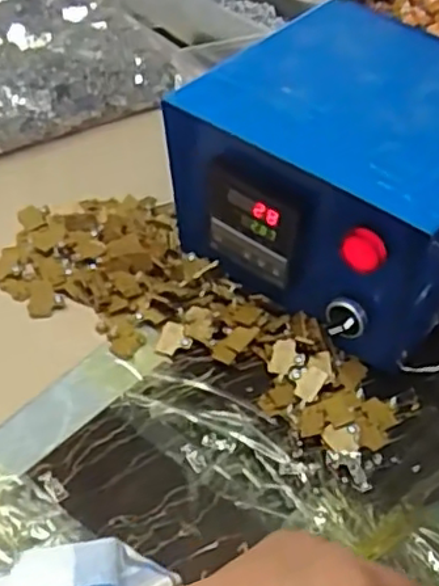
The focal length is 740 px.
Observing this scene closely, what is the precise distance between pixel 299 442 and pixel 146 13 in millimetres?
483

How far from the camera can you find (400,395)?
1.612 feet

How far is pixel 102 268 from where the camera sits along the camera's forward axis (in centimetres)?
54.3

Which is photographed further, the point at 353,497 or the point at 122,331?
the point at 122,331

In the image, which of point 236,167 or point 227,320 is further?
point 227,320

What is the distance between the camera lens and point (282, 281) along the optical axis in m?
0.50

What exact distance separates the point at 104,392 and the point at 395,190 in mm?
225

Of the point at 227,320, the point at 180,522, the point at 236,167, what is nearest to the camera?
the point at 180,522

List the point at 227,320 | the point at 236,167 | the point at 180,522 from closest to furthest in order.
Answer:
the point at 180,522, the point at 236,167, the point at 227,320

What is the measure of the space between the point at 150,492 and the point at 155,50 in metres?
0.43

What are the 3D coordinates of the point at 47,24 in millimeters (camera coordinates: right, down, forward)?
(-153, -240, 693)

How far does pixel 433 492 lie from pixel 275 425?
107 mm

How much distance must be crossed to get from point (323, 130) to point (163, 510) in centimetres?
24.2

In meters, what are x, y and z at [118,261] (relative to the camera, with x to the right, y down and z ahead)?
(-0.072, -0.022, 0.543)

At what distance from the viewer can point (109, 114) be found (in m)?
0.69

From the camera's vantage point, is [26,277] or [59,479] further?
[26,277]

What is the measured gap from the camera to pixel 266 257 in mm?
492

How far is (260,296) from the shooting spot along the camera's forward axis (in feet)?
1.71

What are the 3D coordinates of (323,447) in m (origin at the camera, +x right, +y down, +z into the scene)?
(0.065, 0.097, 0.457)

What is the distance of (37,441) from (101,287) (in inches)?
4.92

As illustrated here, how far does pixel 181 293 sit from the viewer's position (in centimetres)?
52.2

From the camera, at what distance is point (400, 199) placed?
39.9 centimetres

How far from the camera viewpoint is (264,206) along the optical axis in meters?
0.46
